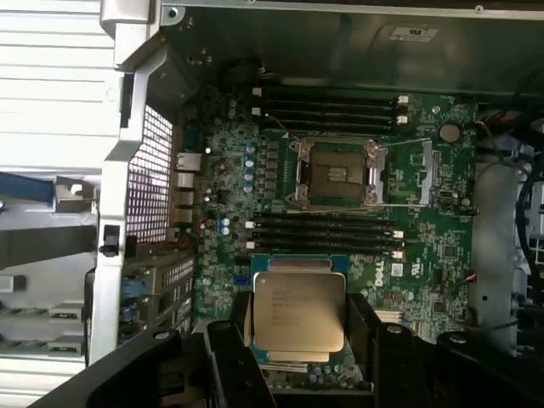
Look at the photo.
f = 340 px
From the camera, how far is the motherboard at 425,184?
30 centimetres
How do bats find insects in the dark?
Many bats use echolocation, making calls and listening for the echoes.
Can you see whether the cpu at 299,313 or the spot at 237,64 is farther from the camera?
the spot at 237,64
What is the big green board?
Motherboard
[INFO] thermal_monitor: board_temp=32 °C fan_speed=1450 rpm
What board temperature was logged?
32 °C
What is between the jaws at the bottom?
A computer processor
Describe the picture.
A black gripper holds a processor above a green Dell motherboard inside an open metal computer case.
How far off is the spot at 343,161 from whoever took this picture?
35 centimetres
